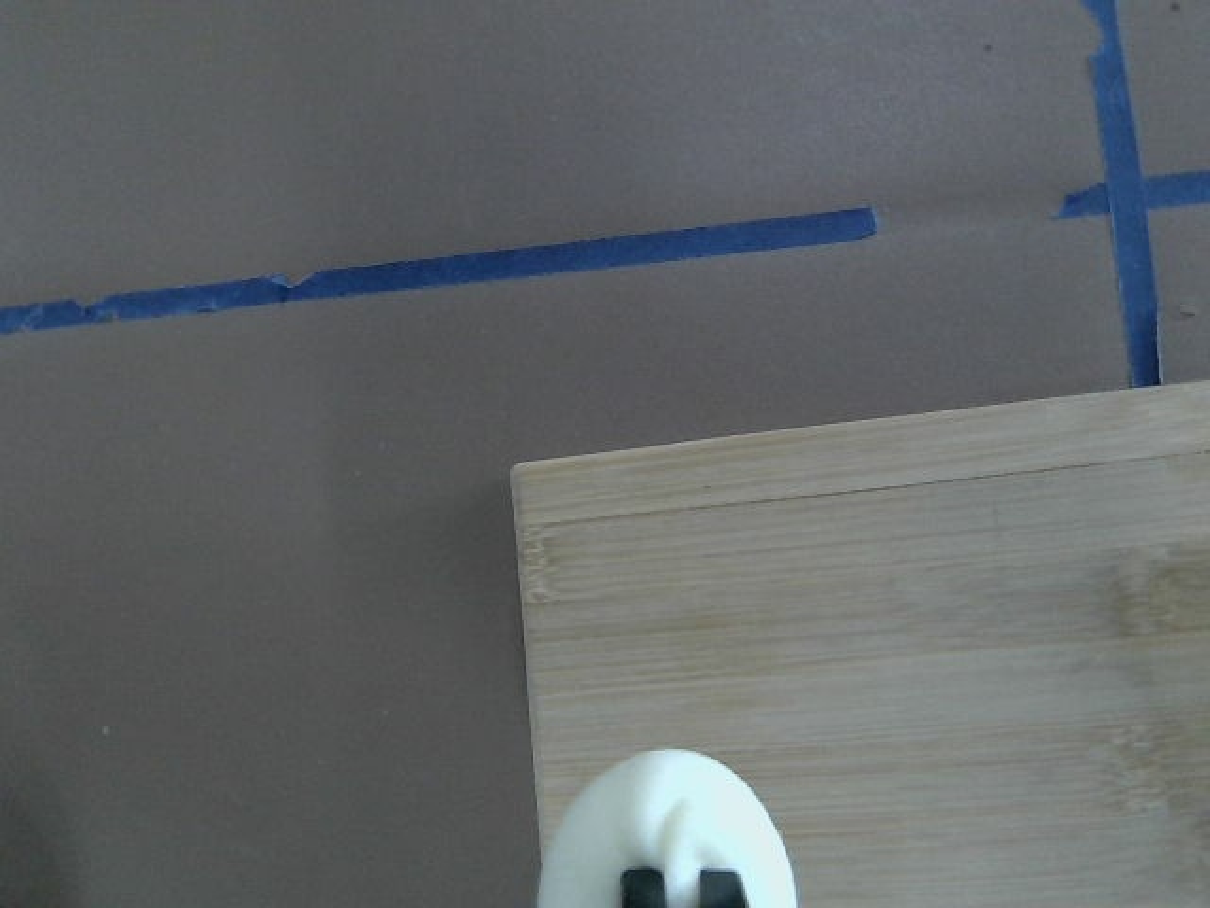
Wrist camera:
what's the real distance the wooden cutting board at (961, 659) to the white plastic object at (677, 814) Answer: The estimated distance from the white plastic object at (677, 814) to the wooden cutting board at (961, 659) is 4.3 inches.
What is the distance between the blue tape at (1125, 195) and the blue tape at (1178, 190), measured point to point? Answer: The blue tape at (1125, 195) and the blue tape at (1178, 190) are 0.6 inches apart.
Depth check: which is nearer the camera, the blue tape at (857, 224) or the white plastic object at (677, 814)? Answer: Looking at the blue tape at (857, 224) and the white plastic object at (677, 814), the camera sits closer to the white plastic object.
